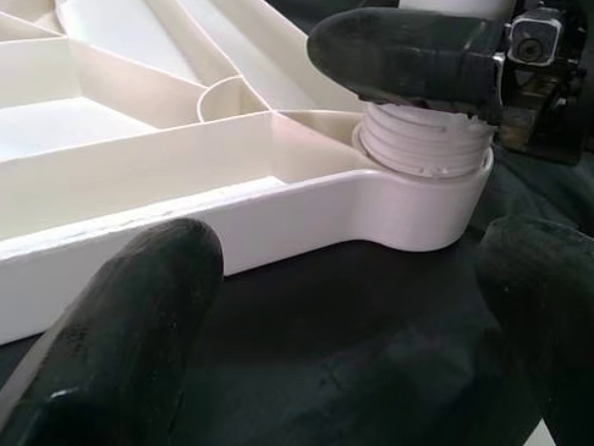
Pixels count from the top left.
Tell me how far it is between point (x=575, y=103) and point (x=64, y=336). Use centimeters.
about 11.9 centimeters
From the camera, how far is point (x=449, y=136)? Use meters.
about 0.142 meters
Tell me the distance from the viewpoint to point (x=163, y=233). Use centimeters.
about 8.8 centimeters
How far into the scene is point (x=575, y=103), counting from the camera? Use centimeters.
about 11.8 centimeters
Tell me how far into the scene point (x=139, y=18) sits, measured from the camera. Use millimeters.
about 283 millimeters
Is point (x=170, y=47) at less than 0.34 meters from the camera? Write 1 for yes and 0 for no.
1
